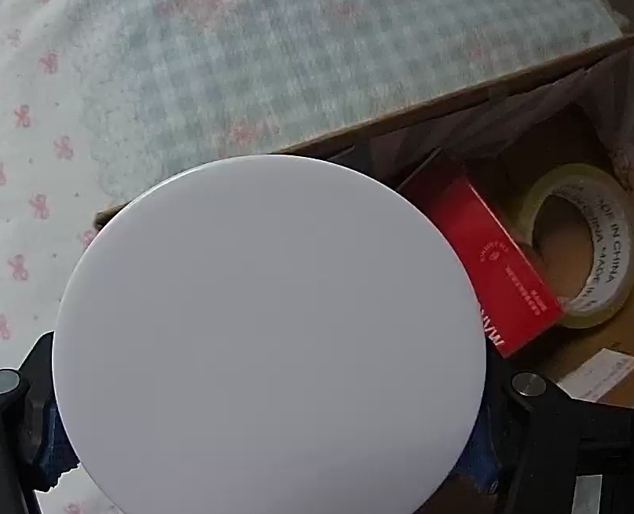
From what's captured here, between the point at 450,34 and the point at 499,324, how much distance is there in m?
0.204

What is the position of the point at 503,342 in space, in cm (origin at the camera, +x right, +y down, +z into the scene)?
(8.6, 4.2, 21.2)

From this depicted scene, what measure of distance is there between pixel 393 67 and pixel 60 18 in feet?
0.750

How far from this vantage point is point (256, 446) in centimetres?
6.9

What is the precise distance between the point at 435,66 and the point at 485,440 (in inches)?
10.83

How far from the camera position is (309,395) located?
70mm

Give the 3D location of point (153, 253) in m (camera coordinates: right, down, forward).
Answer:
(-0.024, 0.000, 0.069)

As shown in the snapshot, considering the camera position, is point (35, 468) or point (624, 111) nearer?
point (35, 468)

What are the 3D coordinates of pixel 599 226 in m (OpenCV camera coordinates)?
(0.190, -0.012, 0.287)

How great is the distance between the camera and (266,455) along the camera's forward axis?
0.069 metres

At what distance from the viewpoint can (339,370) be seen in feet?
0.232

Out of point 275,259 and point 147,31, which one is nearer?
point 275,259

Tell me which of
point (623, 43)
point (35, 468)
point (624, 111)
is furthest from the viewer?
point (624, 111)

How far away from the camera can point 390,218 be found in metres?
0.074

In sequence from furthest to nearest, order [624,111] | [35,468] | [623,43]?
[624,111], [623,43], [35,468]

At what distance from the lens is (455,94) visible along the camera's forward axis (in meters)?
0.188

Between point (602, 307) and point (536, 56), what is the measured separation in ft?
0.608

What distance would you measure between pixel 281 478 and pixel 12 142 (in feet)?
0.914

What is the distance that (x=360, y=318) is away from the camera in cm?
7.2

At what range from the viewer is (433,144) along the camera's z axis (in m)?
0.232

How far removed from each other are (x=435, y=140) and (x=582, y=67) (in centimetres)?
9.1

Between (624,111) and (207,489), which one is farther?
(624,111)

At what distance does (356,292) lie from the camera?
72mm
